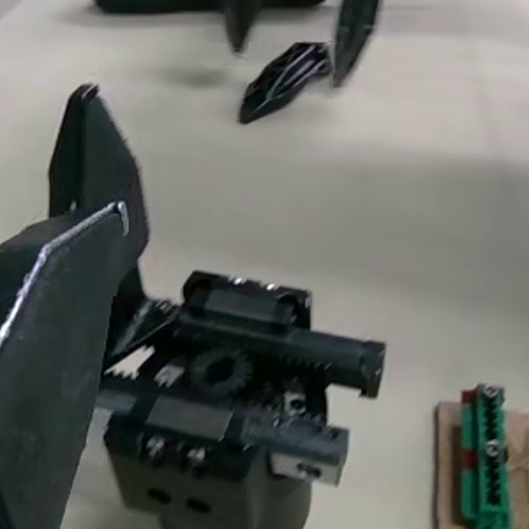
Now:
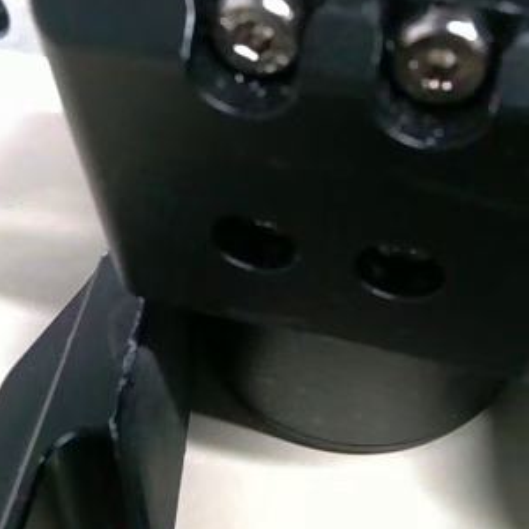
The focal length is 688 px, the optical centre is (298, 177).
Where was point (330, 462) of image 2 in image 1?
out of view
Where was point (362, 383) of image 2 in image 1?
out of view
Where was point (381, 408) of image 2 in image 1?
out of view
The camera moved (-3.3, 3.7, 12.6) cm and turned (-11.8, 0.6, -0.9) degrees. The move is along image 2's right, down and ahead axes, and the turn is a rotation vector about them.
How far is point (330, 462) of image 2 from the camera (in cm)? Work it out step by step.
In image 1: out of view, so can't triangulate
Depth by eye ~ 8.3 cm
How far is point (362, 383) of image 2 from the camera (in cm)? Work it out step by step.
In image 1: out of view, so can't triangulate
Depth by eye ~ 6.9 cm
